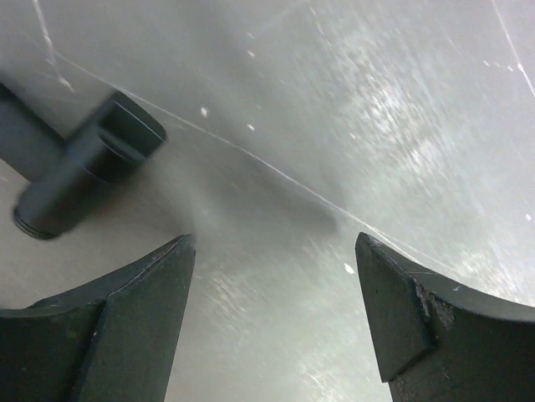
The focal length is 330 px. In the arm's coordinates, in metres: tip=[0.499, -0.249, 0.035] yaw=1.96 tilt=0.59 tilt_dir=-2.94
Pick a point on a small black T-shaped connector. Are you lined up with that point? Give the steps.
Small black T-shaped connector: at (84, 163)
Where the gripper would land: (271, 236)
Offset right in the image ≈ -0.068 m
Offset up in the image ≈ 0.042 m
Image right, in the arm's axes = (cos(yaw), sin(yaw)) = (cos(1.96), sin(1.96)) = (-0.379, 0.925)
Image up, in the arm's axes = (-sin(yaw), cos(yaw)) = (-0.925, -0.379)
Move = offset right · image right + offset up · image up = -0.068 · (-0.379, 0.925) + 0.042 · (-0.925, -0.379) = (-0.013, -0.079) m
New position = tip + move = (0.499, -0.249) + (-0.013, -0.079) = (0.486, -0.328) m
Length of the move = √((-0.013)² + (-0.079)²) = 0.080 m
Lined up (within 0.02 m)? 0.080 ≥ 0.02, so no
